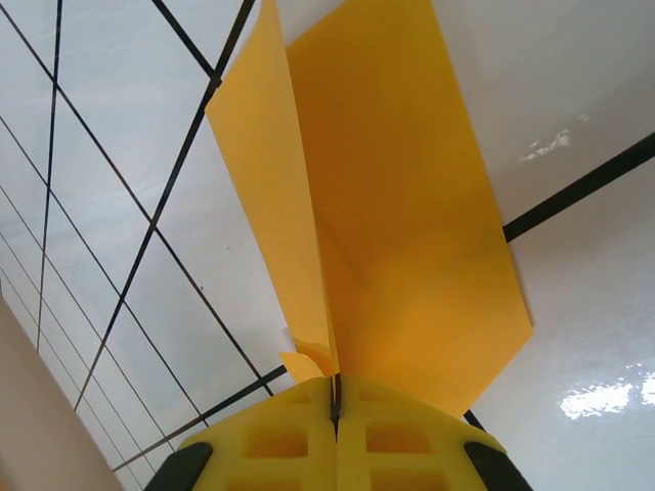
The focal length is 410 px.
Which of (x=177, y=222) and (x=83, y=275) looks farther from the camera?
(x=83, y=275)

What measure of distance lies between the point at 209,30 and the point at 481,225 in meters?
0.11

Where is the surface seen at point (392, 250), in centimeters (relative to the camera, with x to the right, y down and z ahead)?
(1.9, 0.0, 12.0)

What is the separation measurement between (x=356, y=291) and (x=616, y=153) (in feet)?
0.26

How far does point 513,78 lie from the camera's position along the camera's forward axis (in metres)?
0.09

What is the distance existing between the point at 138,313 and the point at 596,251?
26.8 centimetres

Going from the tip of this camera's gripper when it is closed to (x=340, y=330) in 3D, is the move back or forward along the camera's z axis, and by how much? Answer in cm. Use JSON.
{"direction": "forward", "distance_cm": 5.0}

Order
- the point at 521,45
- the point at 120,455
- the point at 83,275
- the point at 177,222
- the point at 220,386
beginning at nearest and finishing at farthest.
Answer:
the point at 521,45 → the point at 177,222 → the point at 220,386 → the point at 83,275 → the point at 120,455

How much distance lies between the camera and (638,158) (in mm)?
79

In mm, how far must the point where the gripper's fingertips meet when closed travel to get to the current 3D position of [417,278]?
43

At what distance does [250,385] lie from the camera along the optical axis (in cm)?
21.3

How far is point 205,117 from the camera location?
0.15 meters

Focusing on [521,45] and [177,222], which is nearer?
[521,45]

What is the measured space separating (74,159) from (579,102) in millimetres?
266

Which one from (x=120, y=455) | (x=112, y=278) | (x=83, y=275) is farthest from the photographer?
(x=120, y=455)

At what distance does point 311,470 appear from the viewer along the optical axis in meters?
0.06

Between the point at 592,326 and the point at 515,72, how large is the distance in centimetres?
6.2

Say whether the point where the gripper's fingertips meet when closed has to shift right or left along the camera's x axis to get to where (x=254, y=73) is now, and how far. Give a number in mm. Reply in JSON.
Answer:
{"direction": "left", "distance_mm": 26}

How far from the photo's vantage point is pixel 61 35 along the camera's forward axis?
0.652 feet

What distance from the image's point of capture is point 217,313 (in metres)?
0.20

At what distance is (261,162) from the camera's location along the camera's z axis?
0.469ft

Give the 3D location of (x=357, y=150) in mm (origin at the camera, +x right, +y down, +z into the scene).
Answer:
(9, -28, 115)

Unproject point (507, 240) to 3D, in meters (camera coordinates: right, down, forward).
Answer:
(0.045, -0.002, 0.101)

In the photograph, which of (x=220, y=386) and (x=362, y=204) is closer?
(x=362, y=204)

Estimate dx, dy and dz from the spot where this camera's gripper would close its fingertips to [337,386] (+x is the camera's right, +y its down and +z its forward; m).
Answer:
(0.000, -0.006, -0.010)

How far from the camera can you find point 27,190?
1.074ft

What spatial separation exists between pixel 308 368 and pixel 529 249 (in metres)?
0.11
